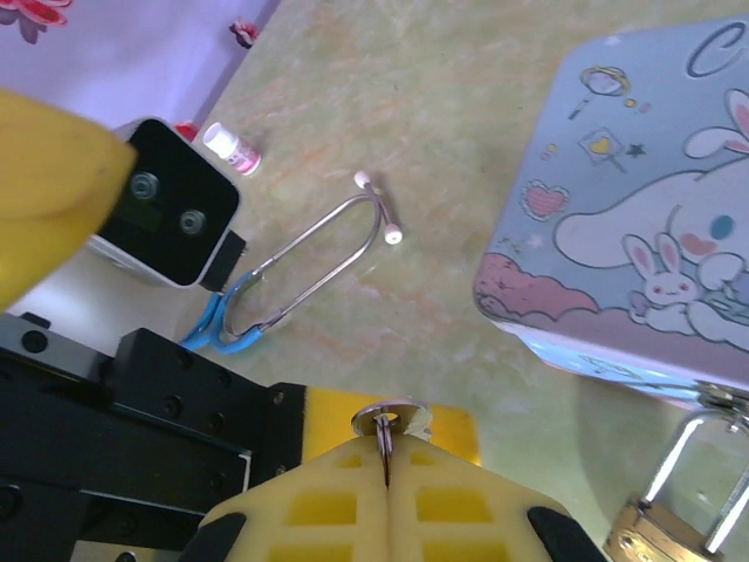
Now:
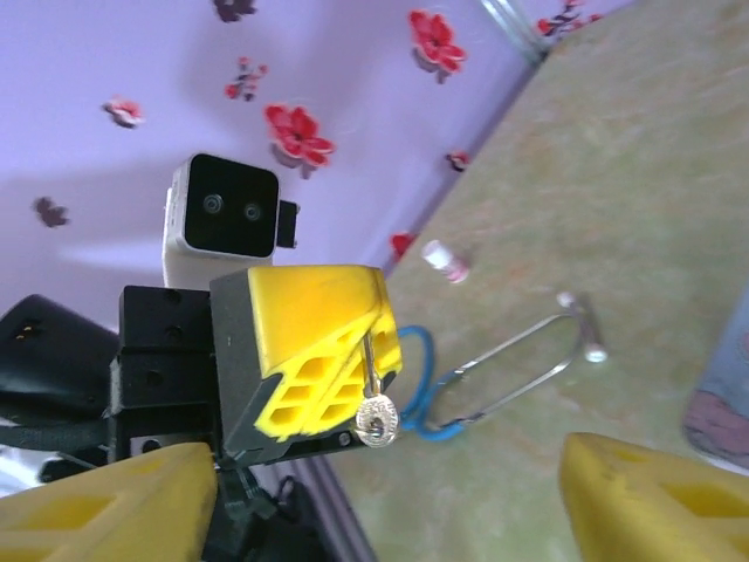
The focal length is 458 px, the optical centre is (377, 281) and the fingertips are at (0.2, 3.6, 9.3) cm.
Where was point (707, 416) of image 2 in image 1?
[496, 278]
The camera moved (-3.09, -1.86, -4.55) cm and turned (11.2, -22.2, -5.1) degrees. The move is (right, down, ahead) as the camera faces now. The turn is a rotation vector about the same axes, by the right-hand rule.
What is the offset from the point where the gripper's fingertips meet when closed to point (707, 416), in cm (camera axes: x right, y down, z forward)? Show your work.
Same point in image 1: (496, 278)
Lens distortion: small, but the point shifts too little to triangulate reliably
Estimated depth ≈ 18.4 cm
Right of the camera ≈ 13.5 cm
Down from the camera ≈ 5.5 cm
Offset = (right, down, depth) - fingertips = (13.5, 5.5, 18.4) - (0.2, 3.6, 9.3) = (13.3, 1.9, 9.1) cm
Would the fingertips close on that exact spot? no
